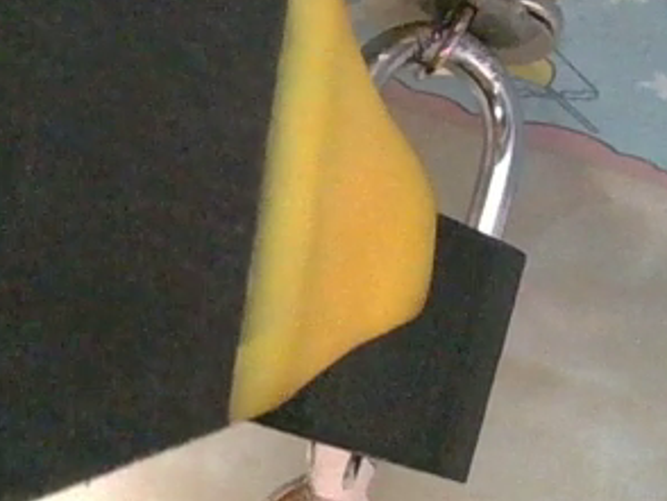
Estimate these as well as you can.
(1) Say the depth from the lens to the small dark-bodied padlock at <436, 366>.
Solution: About 10.1 cm.
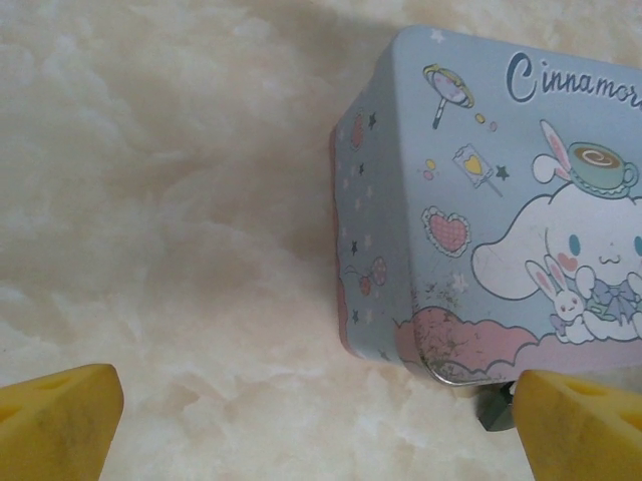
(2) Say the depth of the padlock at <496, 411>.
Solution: About 19.1 cm.
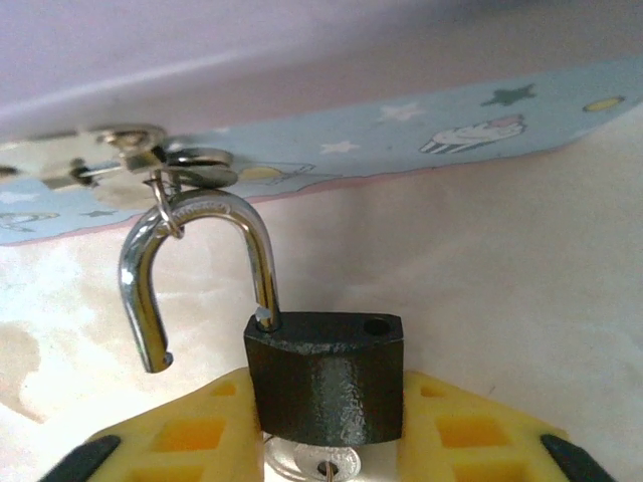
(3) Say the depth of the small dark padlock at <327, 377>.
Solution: About 7.6 cm.
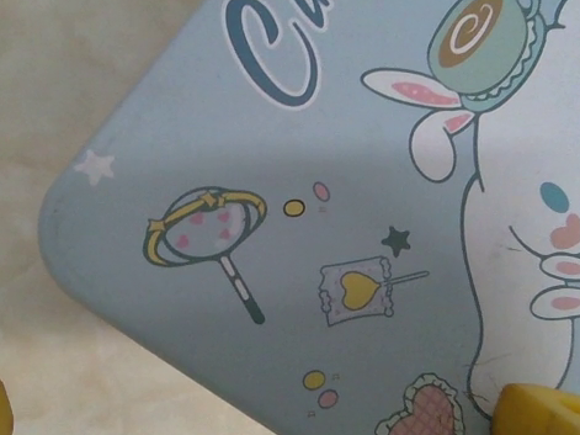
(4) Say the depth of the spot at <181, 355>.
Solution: About 7.9 cm.
